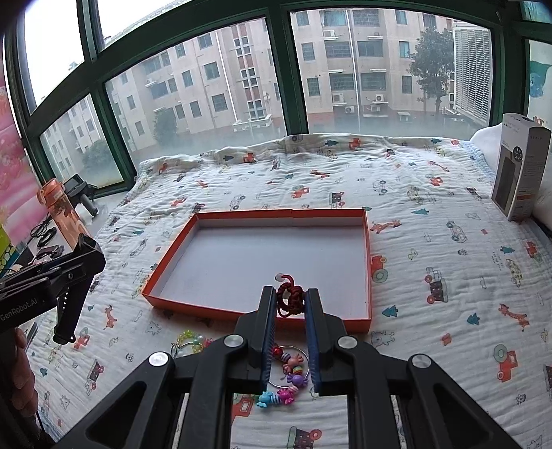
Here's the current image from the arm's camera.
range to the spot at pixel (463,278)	24.2 cm
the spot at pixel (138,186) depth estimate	64.6 cm
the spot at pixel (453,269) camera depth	25.8 cm
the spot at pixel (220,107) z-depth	60.9 cm
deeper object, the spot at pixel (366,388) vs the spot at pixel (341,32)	the spot at pixel (341,32)
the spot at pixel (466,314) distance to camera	20.4 cm
